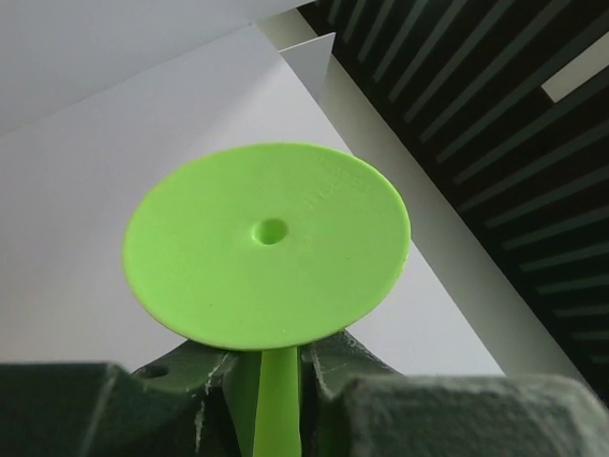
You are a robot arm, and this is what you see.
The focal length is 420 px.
Seen from the camera, which is farther off, the surface at (153, 12) or the surface at (197, 112)?
surface at (197, 112)
How do the surface at (553, 341) and the surface at (462, 57) compare, which is closer to the camera?
surface at (462, 57)
What is the distance between the camera and the surface at (519, 127) in metres?
1.76
